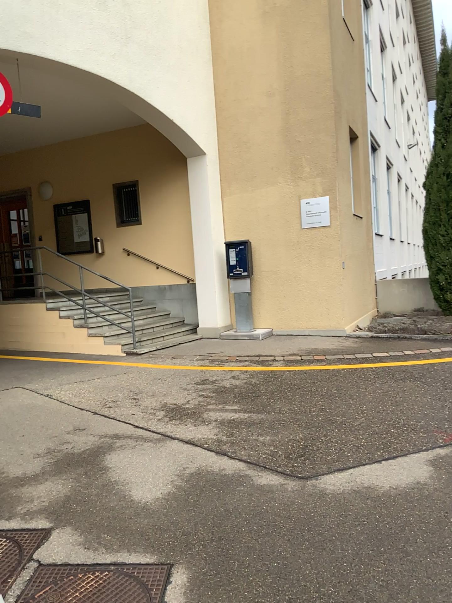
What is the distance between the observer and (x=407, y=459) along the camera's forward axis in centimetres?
360

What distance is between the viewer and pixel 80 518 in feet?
9.79

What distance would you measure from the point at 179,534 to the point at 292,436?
1594 mm

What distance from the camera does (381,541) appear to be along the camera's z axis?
260 centimetres

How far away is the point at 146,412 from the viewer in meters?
4.84

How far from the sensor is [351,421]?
4.33m

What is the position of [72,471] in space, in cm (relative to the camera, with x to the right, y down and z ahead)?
(-111, 128, 364)

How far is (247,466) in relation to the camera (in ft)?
11.8

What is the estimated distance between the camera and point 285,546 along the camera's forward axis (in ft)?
8.52

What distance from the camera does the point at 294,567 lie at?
2.43 m

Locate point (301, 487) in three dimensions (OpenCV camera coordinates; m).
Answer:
(0.50, 1.25, 3.25)

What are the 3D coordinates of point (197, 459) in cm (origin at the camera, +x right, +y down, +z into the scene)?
(-20, 123, 375)

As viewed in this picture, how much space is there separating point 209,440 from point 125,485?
0.91 meters

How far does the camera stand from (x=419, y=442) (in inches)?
151
